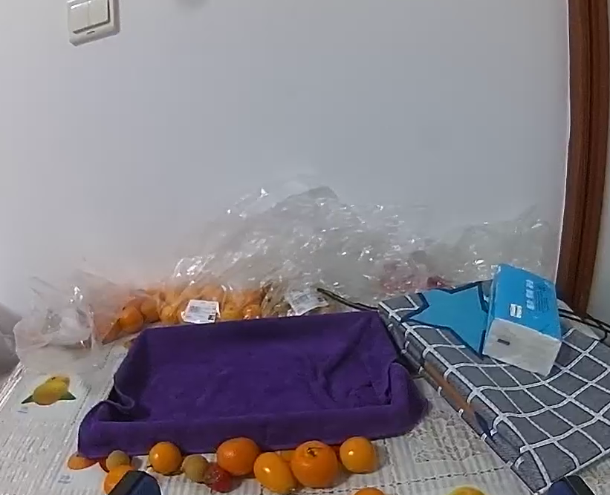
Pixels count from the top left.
Guess how far the spot at (91, 222) is from the lens. [centimeters]
=> 74.4
Which is further into the scene, the spot at (23, 100) or the spot at (505, 464)?
=> spot at (23, 100)
Is distance camera to the spot at (124, 260) smaller than 48 centimetres?
=> no
